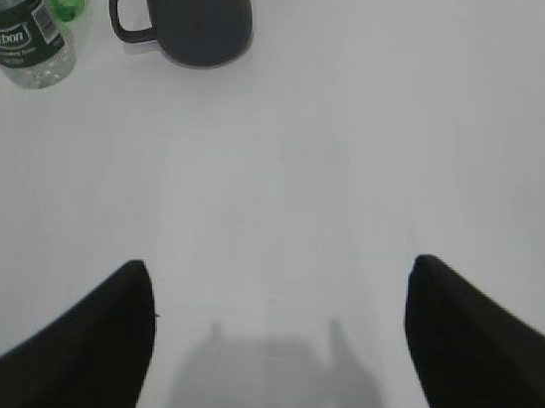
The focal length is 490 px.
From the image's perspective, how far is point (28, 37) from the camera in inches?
14.39

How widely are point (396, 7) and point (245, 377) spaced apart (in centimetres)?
36.0

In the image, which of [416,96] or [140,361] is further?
[416,96]

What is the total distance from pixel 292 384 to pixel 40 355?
0.680ft

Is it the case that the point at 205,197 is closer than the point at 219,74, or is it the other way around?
the point at 205,197

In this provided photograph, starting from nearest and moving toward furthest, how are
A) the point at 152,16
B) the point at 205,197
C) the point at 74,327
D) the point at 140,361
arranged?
the point at 74,327, the point at 140,361, the point at 205,197, the point at 152,16

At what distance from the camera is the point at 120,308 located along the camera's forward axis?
0.101m

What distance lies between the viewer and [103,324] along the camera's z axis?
0.093 m

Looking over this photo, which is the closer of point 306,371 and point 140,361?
point 140,361

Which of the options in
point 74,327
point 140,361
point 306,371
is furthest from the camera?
point 306,371

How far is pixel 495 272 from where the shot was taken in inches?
11.73

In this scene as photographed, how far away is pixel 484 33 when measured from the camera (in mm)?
424

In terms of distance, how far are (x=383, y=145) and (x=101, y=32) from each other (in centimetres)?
28.0

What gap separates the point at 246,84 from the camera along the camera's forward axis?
0.402 meters

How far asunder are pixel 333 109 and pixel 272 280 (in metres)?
0.153

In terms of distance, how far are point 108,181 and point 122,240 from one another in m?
0.053

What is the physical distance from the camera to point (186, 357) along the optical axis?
27.9 cm

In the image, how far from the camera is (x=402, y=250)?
0.309m

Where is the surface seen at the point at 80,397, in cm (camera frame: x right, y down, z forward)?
(-3.2, 3.2, 8.4)

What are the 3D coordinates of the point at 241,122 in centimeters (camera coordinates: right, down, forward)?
(-2.4, -6.3, 37.8)

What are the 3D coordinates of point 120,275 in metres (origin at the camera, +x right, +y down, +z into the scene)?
(-0.033, 0.016, 0.109)

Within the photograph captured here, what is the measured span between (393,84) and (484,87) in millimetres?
72

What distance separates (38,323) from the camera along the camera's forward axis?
29.6cm
